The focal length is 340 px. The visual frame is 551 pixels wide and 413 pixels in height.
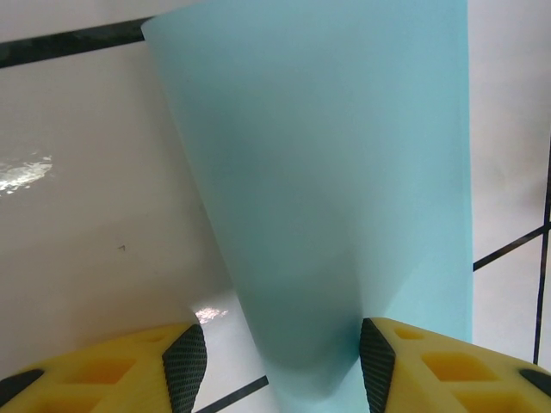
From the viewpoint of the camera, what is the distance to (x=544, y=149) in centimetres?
12.9

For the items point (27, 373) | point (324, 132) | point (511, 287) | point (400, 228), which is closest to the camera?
point (27, 373)

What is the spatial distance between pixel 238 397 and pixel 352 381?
0.127ft

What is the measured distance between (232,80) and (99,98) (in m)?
0.03

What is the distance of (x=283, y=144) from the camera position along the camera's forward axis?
0.08 metres

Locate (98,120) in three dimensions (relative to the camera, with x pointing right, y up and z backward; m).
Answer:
(-0.036, 0.018, -0.069)

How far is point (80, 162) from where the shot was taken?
0.228 feet

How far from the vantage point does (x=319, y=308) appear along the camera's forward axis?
3.96 inches

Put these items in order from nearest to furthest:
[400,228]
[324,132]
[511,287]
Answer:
[324,132] < [400,228] < [511,287]

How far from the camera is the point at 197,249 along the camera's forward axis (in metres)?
0.09

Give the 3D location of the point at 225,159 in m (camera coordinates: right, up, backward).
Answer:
(-0.011, 0.011, -0.079)

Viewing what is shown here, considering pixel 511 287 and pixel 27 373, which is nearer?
pixel 27 373

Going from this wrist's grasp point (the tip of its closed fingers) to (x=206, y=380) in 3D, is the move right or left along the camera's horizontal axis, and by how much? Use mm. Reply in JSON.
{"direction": "left", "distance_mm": 21}

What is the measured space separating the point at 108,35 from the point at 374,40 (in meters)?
0.06

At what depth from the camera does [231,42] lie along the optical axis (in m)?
0.07

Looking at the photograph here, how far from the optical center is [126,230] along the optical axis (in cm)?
7.7

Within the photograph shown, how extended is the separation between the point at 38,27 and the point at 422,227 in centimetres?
11.1

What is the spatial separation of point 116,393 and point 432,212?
0.10 meters

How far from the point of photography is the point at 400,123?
9.7cm

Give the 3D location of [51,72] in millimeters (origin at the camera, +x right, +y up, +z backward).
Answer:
(-42, 26, -64)

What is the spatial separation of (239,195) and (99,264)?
35 mm

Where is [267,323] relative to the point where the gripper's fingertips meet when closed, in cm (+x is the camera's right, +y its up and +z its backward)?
(-0.3, 0.1, -0.3)

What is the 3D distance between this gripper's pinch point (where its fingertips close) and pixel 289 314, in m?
0.006

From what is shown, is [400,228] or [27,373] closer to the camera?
[27,373]

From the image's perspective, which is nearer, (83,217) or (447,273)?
(83,217)

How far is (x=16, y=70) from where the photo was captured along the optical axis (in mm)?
61

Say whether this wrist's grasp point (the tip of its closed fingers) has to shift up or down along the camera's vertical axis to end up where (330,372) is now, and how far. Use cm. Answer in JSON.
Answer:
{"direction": "down", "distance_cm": 1.8}
